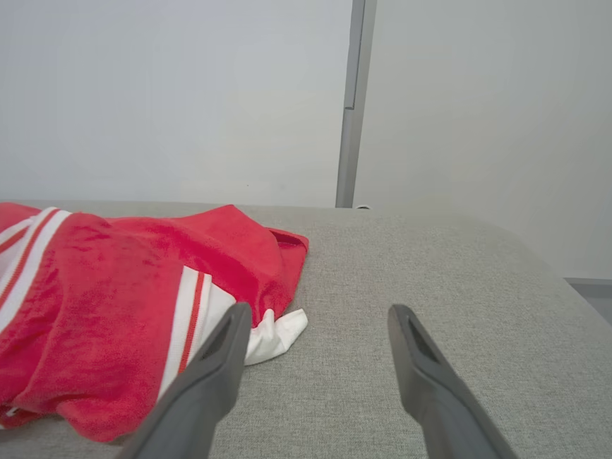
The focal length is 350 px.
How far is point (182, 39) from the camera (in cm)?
47.8
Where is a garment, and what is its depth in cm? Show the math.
Location: (98, 296)
Endpoints: (86, 213), (86, 436)
Size in pixels = 436 − 213 = 223 px
Actual size ≈ 10.7 cm
Distance = focal length × actual size / size in pixels = 350 × 10.7 / 223 = 16.8 cm
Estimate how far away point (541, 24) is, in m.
0.526
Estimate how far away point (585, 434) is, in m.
0.198
